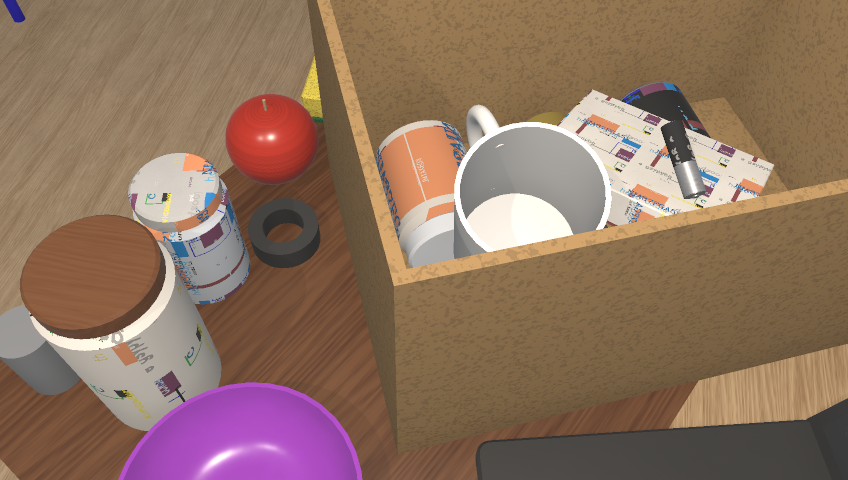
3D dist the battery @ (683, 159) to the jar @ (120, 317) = 0.346 metres
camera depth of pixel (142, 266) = 0.383 metres
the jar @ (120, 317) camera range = 0.368 metres
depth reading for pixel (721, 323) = 0.431 metres
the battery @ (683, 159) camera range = 0.458 metres
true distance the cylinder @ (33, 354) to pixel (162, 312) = 0.125 metres
